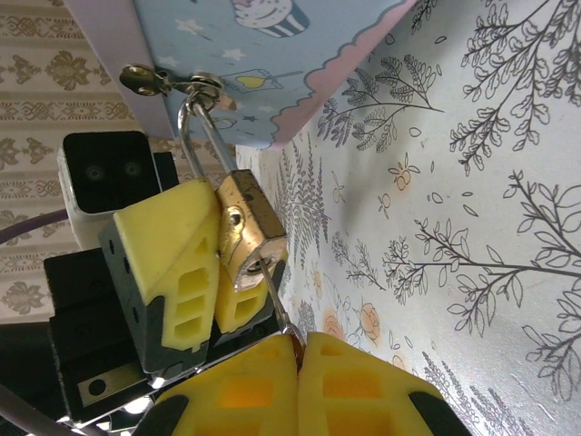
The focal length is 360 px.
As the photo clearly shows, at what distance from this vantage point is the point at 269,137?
17.7 cm

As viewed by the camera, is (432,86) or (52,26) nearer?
(432,86)

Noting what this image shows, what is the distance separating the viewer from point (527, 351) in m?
0.080

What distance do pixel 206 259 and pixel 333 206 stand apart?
0.312 feet

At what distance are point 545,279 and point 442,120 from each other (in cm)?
5.1

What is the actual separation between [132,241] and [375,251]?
94 millimetres

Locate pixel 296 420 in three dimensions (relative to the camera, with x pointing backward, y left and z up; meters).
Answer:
(-0.058, -0.001, -0.033)

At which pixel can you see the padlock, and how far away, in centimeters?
(247, 227), 9.9 centimeters

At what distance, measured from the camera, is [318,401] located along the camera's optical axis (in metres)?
0.061

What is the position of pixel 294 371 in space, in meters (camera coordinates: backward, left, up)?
(-0.071, 0.000, -0.031)

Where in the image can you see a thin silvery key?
[275,298]

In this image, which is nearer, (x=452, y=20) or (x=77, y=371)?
(x=452, y=20)

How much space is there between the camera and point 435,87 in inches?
4.07

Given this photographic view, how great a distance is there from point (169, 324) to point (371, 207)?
9.0cm

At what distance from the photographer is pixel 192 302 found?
12.1 centimetres

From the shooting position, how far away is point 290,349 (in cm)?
8.0

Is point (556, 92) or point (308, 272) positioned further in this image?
point (308, 272)

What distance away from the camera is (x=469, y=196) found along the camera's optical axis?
0.094 meters

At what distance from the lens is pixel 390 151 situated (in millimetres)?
130
